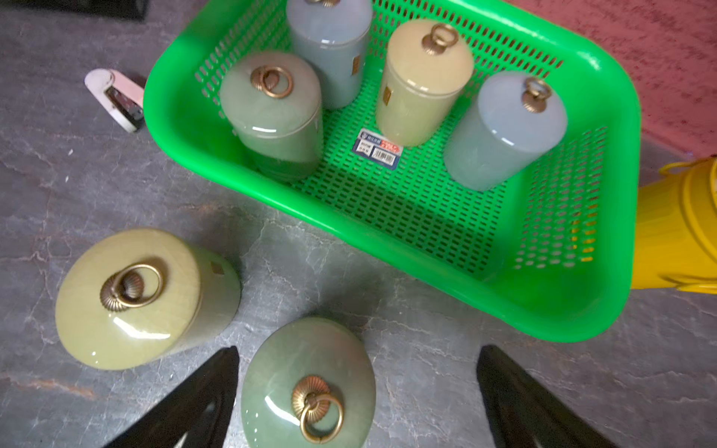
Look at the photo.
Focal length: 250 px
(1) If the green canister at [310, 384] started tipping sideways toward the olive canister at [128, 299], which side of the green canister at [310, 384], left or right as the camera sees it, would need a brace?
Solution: left
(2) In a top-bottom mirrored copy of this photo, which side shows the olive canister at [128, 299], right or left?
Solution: left
